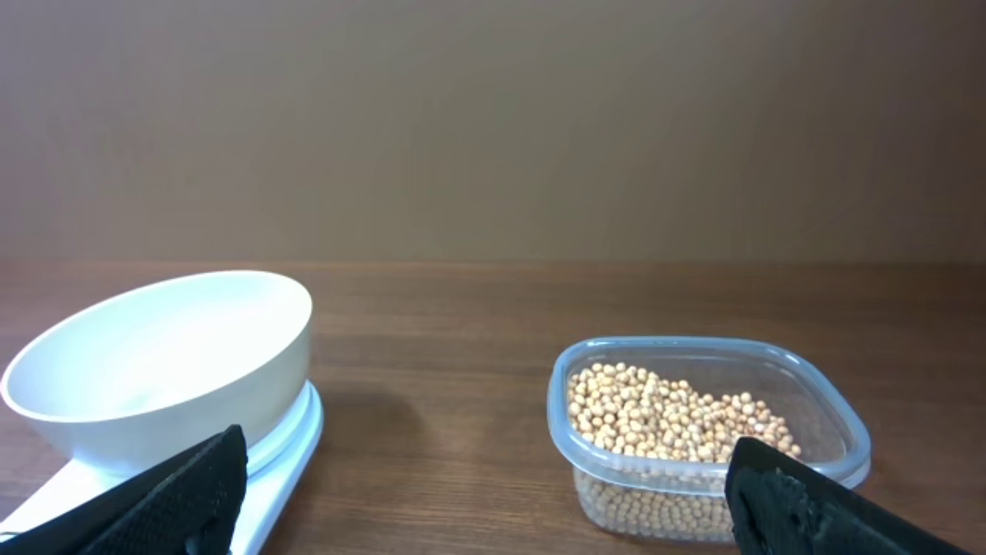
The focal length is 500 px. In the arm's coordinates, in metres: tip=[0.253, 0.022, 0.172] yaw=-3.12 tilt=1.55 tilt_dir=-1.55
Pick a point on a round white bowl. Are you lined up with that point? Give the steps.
Round white bowl: pixel (176, 363)
Where the gripper would land, going straight down: below the image
Error right in the image ≈ -0.238 m
Error up in the image ≈ 0.234 m
Image right, in the arm's axes = (cos(yaw), sin(yaw)) = (cos(-3.12), sin(-3.12)) = (-1.000, -0.022)
Image up, in the arm's axes = (-sin(yaw), cos(yaw)) = (0.022, -1.000)
Move = error right × image right + error up × image up = -0.238 × (-1.000, -0.022) + 0.234 × (0.022, -1.000) = (0.243, -0.229) m
Target = tip + move = (0.253, 0.022) + (0.243, -0.229) = (0.496, -0.207) m
Distance to move = √(0.243² + (-0.229)²) = 0.334 m
Lined up (within 0.02 m)? 0.334 ≥ 0.02, so no
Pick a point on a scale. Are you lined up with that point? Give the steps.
Scale: pixel (279, 454)
Where the gripper would land, going straight down: below the image
Error right in the image ≈ -0.137 m
Error up in the image ≈ 0.164 m
Image right, in the arm's axes = (cos(yaw), sin(yaw)) = (cos(-3.12), sin(-3.12)) = (-1.000, -0.022)
Image up, in the arm's axes = (-sin(yaw), cos(yaw)) = (0.022, -1.000)
Move = error right × image right + error up × image up = -0.137 × (-1.000, -0.022) + 0.164 × (0.022, -1.000) = (0.141, -0.161) m
Target = tip + move = (0.253, 0.022) + (0.141, -0.161) = (0.394, -0.139) m
Distance to move = √(0.141² + (-0.161)²) = 0.214 m
Lined up (within 0.02 m)? 0.214 ≥ 0.02, so no
